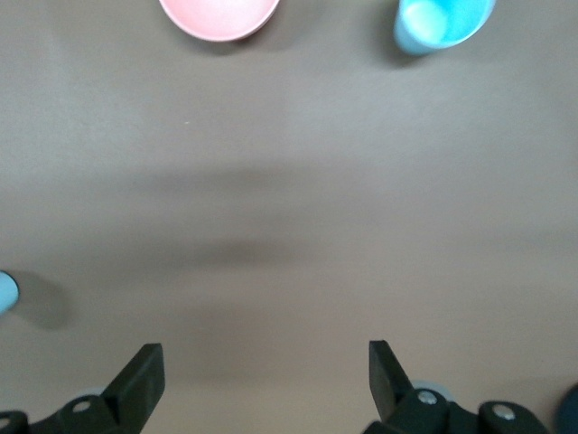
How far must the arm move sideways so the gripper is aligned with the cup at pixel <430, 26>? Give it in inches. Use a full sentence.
The side offset from the fingertips to the cup at pixel <430, 26> works out to 6 inches to the right.
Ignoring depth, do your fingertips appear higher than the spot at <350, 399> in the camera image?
Yes.
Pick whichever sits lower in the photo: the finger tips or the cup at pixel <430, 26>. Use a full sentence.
In the photo, the finger tips appear lower than the cup at pixel <430, 26>.
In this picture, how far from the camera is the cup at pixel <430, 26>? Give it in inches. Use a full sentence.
The cup at pixel <430, 26> sits 15 inches from the camera.
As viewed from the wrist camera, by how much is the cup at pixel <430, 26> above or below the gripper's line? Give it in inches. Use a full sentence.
In the wrist camera image, the vertical offset of the cup at pixel <430, 26> from the gripper's pointing line is 9 inches up.
